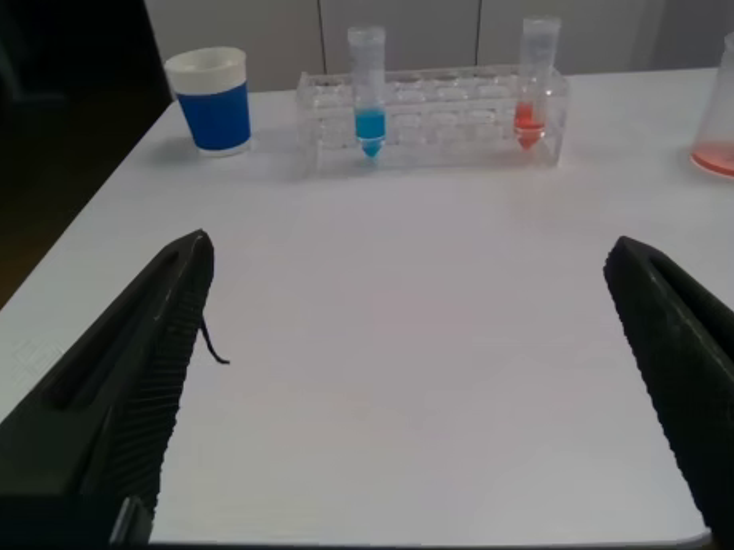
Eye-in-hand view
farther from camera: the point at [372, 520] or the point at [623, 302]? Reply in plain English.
Depth comparison of the point at [372, 520] and the point at [623, 302]: the farther is the point at [372, 520].
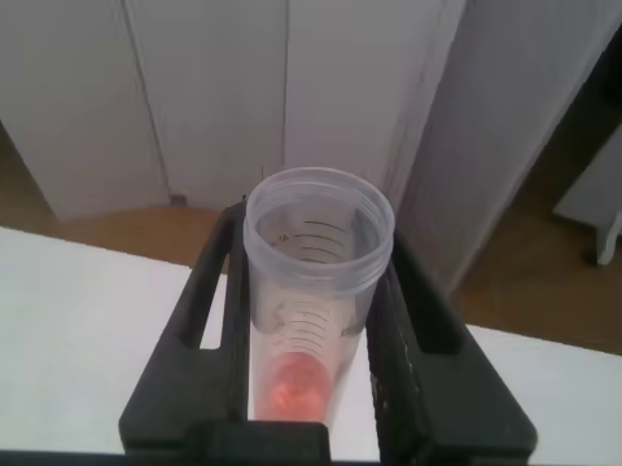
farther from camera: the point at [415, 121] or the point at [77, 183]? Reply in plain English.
Depth comparison of the point at [415, 121] and the point at [77, 183]: the farther is the point at [77, 183].
